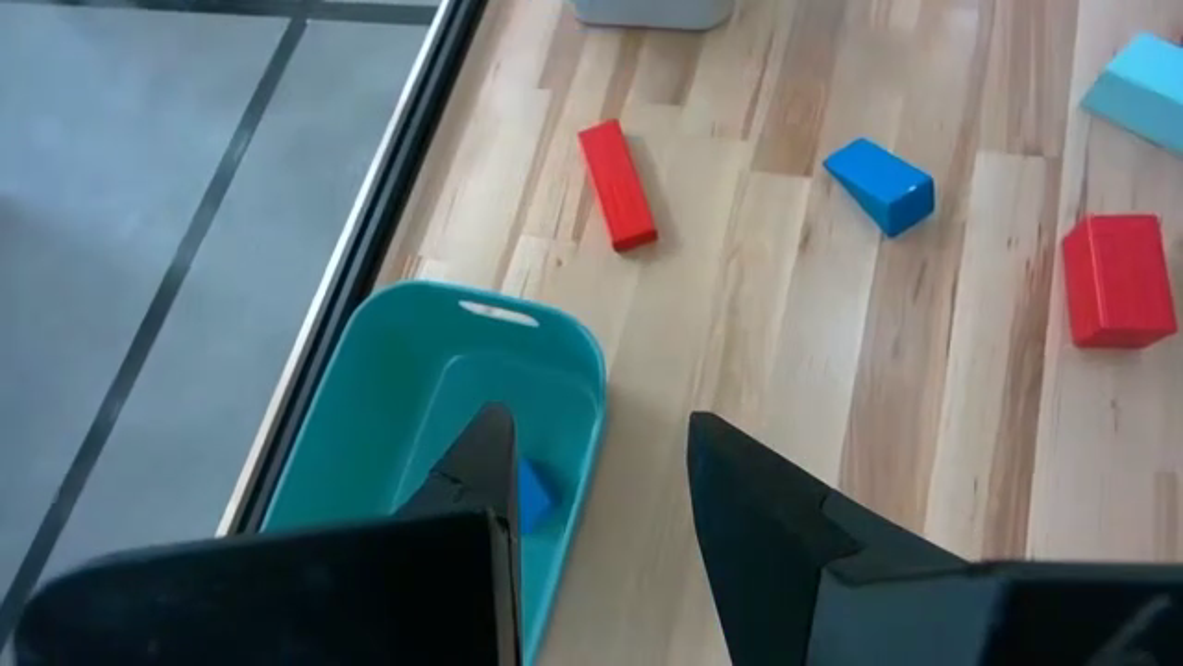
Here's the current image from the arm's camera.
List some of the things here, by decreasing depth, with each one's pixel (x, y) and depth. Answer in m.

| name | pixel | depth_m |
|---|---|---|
| red block | [614, 176] | 0.389 |
| teal plastic bin | [416, 361] | 0.366 |
| blue block | [897, 195] | 0.330 |
| blue block | [535, 498] | 0.328 |
| blue block | [1141, 91] | 0.315 |
| red block | [1117, 282] | 0.285 |

